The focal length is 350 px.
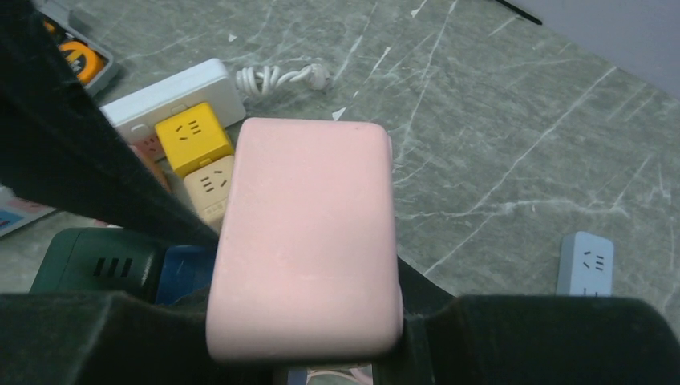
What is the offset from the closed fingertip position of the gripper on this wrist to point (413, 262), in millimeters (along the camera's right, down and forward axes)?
(80, 61, 238)

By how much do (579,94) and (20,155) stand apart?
0.560m

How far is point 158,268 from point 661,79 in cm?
62.3

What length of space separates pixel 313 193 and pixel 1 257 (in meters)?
0.470

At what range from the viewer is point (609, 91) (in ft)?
1.534

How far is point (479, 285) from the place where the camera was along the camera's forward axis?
1.259 ft

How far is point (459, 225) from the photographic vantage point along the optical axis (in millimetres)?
402

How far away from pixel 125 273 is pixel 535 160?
442mm

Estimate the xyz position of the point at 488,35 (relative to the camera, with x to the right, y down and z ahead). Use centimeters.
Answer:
(19.9, -21.6, 48.1)

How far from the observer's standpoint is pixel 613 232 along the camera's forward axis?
41.1 centimetres

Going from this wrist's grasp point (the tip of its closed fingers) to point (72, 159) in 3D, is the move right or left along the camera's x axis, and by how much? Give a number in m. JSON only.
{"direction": "left", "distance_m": 0.067}

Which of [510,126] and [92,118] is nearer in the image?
[92,118]

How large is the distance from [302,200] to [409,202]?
0.354 meters

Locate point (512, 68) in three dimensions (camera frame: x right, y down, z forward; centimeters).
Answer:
(22.5, -16.6, 46.8)

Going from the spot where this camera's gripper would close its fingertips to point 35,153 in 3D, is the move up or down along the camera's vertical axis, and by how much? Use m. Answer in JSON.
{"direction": "up", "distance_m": 0.029}

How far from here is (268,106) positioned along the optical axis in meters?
0.431

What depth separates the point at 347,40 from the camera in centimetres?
46.5

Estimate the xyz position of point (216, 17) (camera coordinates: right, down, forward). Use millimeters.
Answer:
(-173, -233, 463)

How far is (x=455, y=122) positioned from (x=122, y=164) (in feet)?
1.317

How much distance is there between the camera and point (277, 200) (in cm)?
6.2

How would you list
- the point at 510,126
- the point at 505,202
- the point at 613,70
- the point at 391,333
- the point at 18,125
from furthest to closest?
the point at 613,70
the point at 510,126
the point at 505,202
the point at 18,125
the point at 391,333

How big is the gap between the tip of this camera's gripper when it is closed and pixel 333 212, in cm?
8.9

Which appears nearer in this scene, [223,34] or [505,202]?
[505,202]

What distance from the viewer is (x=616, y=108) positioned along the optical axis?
1.511ft

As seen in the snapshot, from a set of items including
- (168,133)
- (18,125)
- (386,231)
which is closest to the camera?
(386,231)

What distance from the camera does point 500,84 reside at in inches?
18.11

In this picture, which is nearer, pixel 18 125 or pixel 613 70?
pixel 18 125
